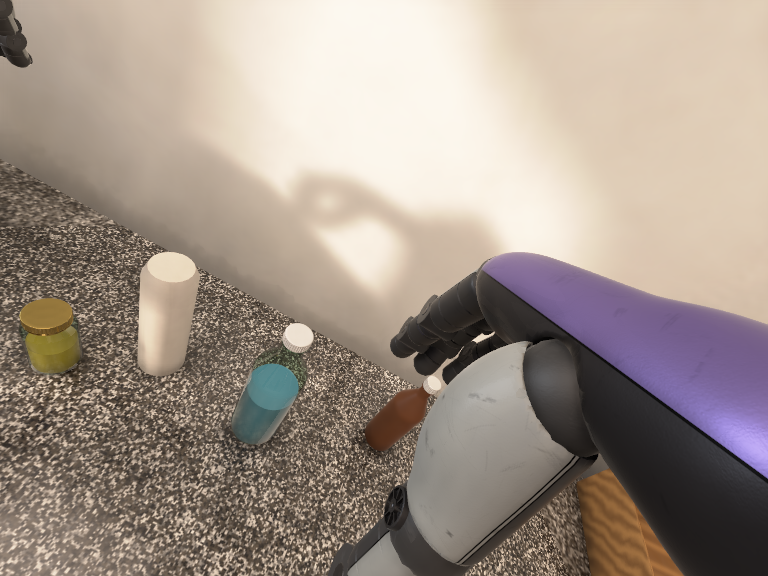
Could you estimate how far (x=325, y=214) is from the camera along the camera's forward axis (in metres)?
0.825

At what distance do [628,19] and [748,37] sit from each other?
0.158 m

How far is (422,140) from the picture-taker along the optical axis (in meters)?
0.680

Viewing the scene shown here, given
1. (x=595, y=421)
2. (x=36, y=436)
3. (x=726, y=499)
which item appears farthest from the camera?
(x=36, y=436)

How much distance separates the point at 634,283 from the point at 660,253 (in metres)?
0.076

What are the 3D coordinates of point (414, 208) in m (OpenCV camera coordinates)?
(0.064, -0.168, 0.763)

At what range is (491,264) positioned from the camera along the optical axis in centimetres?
19.6

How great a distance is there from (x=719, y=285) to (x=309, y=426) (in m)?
0.859

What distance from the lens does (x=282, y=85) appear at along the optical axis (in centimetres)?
68.5

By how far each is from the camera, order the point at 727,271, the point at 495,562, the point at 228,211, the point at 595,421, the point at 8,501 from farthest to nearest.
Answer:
the point at 228,211 > the point at 495,562 > the point at 727,271 > the point at 8,501 > the point at 595,421

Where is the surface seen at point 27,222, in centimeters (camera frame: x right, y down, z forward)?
(-76.4, -14.0, 77.4)

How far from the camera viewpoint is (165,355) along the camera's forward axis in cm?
64.5

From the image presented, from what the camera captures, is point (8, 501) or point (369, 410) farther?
point (369, 410)

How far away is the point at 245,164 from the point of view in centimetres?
80.2

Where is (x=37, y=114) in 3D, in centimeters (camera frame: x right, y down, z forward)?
(-82.6, -41.4, 86.1)

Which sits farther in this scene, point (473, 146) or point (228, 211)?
point (228, 211)

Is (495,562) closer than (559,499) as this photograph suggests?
Yes

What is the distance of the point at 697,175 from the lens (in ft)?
1.984

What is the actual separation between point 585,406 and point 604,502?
1021mm

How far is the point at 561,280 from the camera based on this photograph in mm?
141

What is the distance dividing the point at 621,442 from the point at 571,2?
2.159 feet

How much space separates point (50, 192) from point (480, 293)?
3.566ft

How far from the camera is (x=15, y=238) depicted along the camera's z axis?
73.9 centimetres
